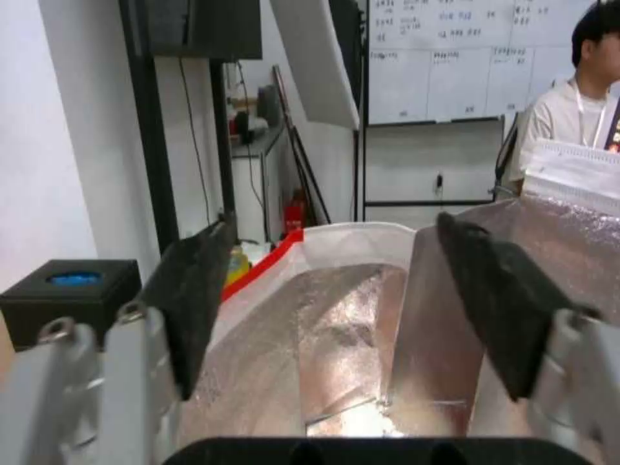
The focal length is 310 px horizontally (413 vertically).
**Please report the distance between the lens and the spot at pixel (411,310).
(a) 5.9 inches (b) 10.5 inches**
(b) 10.5 inches

**between the spot at pixel (76,141) and the spot at pixel (252,192) which is further from camera
(a) the spot at pixel (76,141) (b) the spot at pixel (252,192)**
(b) the spot at pixel (252,192)

**Estimate how far from the lens the spot at pixel (376,169) is.
(a) 69.3 inches (b) 115.1 inches**
(b) 115.1 inches

